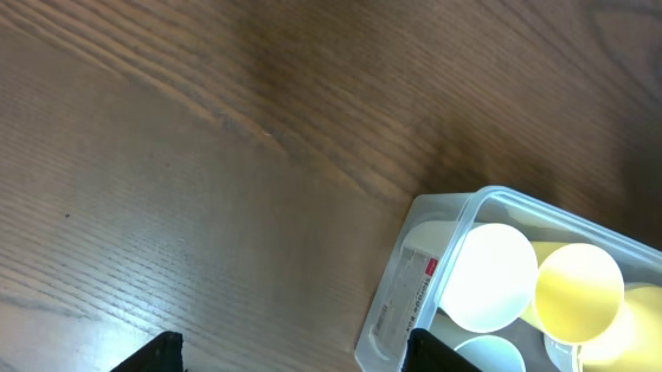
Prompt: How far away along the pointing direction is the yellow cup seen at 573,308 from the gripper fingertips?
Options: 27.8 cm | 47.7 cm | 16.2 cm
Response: 16.2 cm

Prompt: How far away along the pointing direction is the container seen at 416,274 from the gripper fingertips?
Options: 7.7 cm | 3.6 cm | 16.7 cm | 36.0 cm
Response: 16.7 cm

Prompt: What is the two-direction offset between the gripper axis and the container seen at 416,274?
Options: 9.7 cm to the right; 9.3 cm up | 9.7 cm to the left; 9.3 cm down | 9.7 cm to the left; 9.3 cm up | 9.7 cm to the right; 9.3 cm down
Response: 9.7 cm to the right; 9.3 cm down

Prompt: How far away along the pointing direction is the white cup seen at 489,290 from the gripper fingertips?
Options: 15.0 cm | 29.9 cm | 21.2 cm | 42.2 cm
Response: 15.0 cm

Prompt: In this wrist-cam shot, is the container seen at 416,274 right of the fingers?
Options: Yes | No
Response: Yes

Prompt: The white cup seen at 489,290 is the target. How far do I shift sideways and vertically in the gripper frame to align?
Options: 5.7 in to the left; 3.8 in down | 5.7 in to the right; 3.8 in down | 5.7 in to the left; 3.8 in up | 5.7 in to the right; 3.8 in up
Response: 5.7 in to the right; 3.8 in down

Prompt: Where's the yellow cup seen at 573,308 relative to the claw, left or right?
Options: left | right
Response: right

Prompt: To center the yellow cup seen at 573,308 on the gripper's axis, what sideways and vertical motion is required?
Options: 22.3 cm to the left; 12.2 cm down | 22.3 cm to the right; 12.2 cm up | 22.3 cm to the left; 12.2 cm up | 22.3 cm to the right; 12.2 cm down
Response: 22.3 cm to the right; 12.2 cm down

